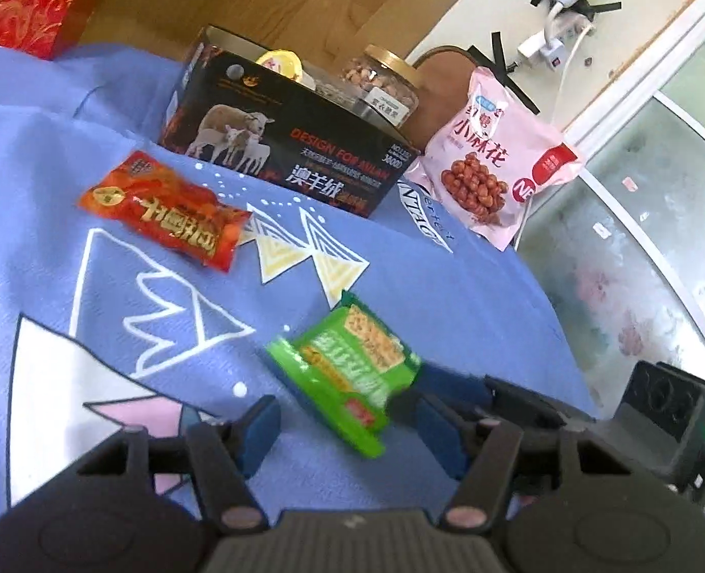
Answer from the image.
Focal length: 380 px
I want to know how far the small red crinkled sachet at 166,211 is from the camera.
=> About 18.3 centimetres.
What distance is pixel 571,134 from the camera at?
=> About 68.1 centimetres.
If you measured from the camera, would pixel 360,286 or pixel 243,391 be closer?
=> Pixel 243,391.
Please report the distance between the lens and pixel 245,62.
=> About 20.7 centimetres.
